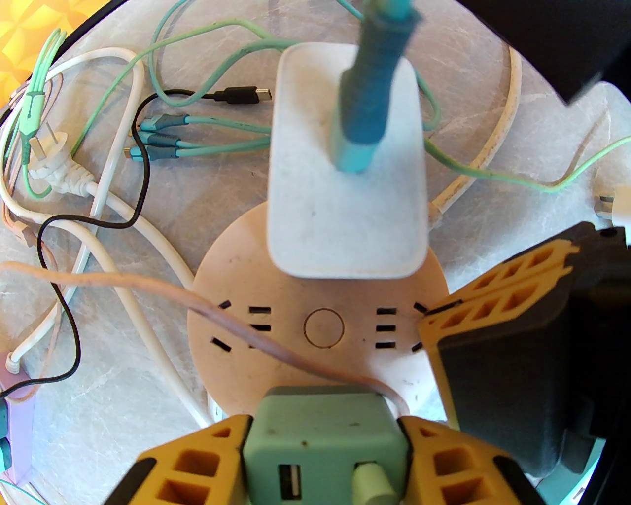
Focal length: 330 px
Q: How long would a straight line from the large white adapter at 345,198 to the green plug at 325,444 be? Use centimeters. Roughly is fine. Reply in plain English.
A: The direct distance between the large white adapter at 345,198 and the green plug at 325,444 works out to 5 centimeters.
Q: What's farther from the viewpoint: the large white adapter at 345,198 or the round beige socket at 246,372? Reply in plain English.
A: Between the large white adapter at 345,198 and the round beige socket at 246,372, the object deeper in the scene is the round beige socket.
Q: How far away does the green plug at 325,444 sit from the point where this was shot? Use centimeters. Roughly is fine. Reply in plain English.
A: Measured from the camera, the green plug at 325,444 is 7 centimeters away.
Q: What distance separates the spot at 215,67 from the camera? Use centimeters. Roughly is fine. Reply in plain English.
A: Measured from the camera, the spot at 215,67 is 15 centimeters away.
Q: Could you estimate how far the spot at 424,90 is from the camera? Use centimeters. Roughly is fine. Reply in plain English.
A: From the viewpoint of this photo, the spot at 424,90 is 15 centimeters away.
Q: How far off is the spot at 368,377 from whoever took this picture? Use centimeters. Roughly is fine. Reply in plain English.
A: Judging by eye, the spot at 368,377 is 11 centimeters from the camera.
Q: Distance of the round beige socket at 246,372 relative to the spot at 258,146? Use centimeters. Roughly is fine. Reply in plain English.
A: The actual distance between the spot at 258,146 and the round beige socket at 246,372 is close to 10 centimeters.
